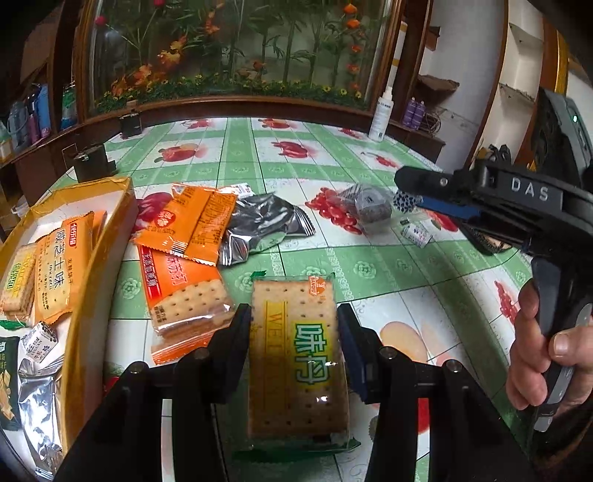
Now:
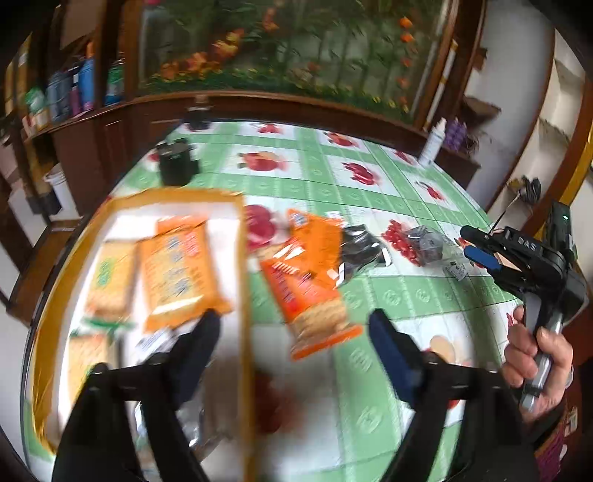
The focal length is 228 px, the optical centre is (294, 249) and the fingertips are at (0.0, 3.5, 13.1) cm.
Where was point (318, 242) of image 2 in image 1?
[197, 214]
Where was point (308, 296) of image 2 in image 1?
[175, 280]
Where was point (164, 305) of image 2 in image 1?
[43, 300]
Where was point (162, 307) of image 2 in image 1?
[42, 303]
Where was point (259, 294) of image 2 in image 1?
[135, 282]
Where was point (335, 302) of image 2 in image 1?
[211, 286]
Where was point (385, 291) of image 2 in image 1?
[304, 268]
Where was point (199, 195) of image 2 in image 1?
[93, 189]
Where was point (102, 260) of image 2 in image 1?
[15, 265]
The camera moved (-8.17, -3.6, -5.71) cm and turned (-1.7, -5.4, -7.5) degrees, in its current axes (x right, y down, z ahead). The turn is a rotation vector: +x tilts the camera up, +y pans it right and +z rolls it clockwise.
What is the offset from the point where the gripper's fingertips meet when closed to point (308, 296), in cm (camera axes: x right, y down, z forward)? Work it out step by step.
Same point in image 1: (175, 280)
Lens distortion: too large to triangulate
Estimated depth ≈ 20.2 cm
Right of the camera = (x − centre x) × depth ÷ focal length = (308 − 294) × 20.2 ÷ 228 = 1.2 cm
Down from the camera = (y − centre y) × depth ÷ focal length = (296 − 249) × 20.2 ÷ 228 = 4.2 cm
From the fingertips = (right, down, depth) − fingertips = (1.2, 4.2, 20.2) − (0.0, 3.5, 13.1) = (1.2, 0.7, 7.1) cm
Between the fingers? no
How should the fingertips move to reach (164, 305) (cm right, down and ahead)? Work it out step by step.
Same point in image 1: (43, 300)
Lens distortion: too large to triangulate
Estimated depth ≈ 16.7 cm
Right of the camera ≈ -11.1 cm
Down from the camera ≈ 4.8 cm
From the fingertips = (right, down, depth) − fingertips = (-11.1, 4.8, 16.7) − (0.0, 3.5, 13.1) = (-11.1, 1.3, 3.6) cm
Between the fingers? no
